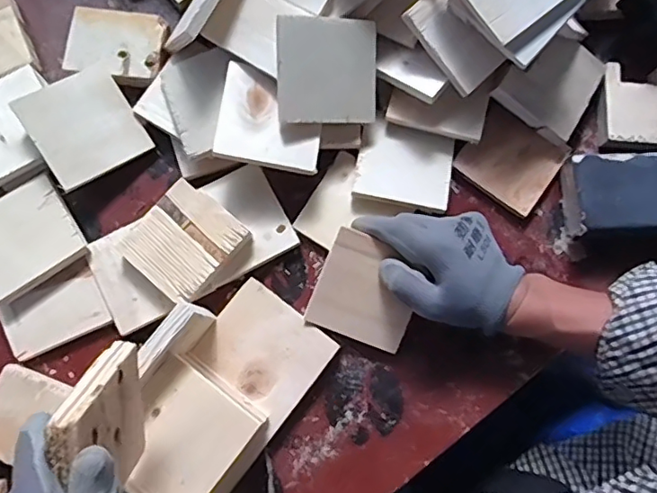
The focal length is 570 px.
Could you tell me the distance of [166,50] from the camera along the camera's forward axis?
552 millimetres

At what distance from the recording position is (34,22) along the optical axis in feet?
1.894

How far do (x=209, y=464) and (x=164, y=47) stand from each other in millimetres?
383

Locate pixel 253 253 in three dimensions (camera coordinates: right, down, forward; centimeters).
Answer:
(-6.9, 0.6, 51.9)

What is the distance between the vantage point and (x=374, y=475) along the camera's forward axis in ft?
1.622

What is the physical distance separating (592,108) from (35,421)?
1.805 feet

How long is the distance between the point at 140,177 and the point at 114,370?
245mm

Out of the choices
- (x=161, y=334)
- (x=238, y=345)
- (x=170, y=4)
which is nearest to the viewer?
(x=161, y=334)

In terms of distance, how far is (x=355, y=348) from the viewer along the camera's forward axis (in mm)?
511

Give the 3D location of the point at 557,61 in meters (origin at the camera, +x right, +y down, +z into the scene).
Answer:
(0.218, -0.176, 0.536)

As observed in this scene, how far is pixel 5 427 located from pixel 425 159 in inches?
17.40

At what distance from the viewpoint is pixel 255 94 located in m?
0.510

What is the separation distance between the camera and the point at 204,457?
0.438 meters

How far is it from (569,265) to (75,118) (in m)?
0.481

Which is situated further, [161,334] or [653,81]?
[653,81]

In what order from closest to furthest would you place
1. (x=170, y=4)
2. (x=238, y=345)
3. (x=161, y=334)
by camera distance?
1. (x=161, y=334)
2. (x=238, y=345)
3. (x=170, y=4)

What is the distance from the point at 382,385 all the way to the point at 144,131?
1.067 ft

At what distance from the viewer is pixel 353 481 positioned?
49.3 centimetres

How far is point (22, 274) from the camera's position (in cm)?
50.9

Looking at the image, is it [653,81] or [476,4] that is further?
[653,81]

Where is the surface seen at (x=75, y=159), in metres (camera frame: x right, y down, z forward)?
(-0.232, -0.079, 0.522)

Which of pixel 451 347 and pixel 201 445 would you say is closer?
pixel 201 445

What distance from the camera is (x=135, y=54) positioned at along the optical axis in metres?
0.545
